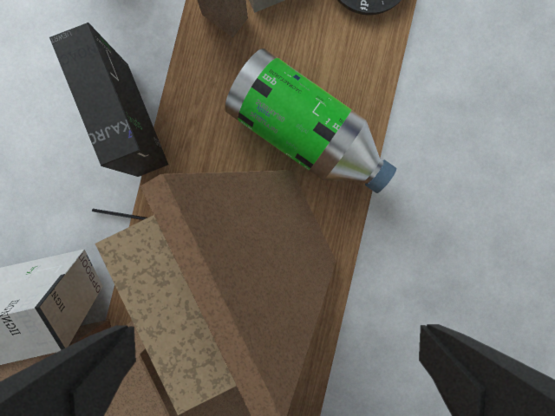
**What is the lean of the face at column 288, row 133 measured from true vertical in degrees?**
approximately 48 deg

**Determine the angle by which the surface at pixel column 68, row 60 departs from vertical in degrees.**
approximately 90 deg

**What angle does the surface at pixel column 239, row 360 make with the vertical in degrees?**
approximately 73 deg

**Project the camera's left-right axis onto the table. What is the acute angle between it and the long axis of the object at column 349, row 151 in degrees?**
approximately 35 deg

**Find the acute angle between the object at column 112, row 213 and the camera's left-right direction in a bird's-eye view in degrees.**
approximately 9 deg

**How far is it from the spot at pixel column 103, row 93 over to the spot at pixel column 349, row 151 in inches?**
approximately 8.2 inches

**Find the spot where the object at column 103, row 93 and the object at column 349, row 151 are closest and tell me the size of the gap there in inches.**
approximately 3.0 inches

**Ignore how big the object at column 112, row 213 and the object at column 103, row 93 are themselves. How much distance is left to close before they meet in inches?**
approximately 1.6 inches

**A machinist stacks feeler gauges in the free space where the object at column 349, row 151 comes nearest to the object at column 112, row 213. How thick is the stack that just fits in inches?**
approximately 5.0 inches

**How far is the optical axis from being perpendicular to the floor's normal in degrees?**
approximately 88 deg

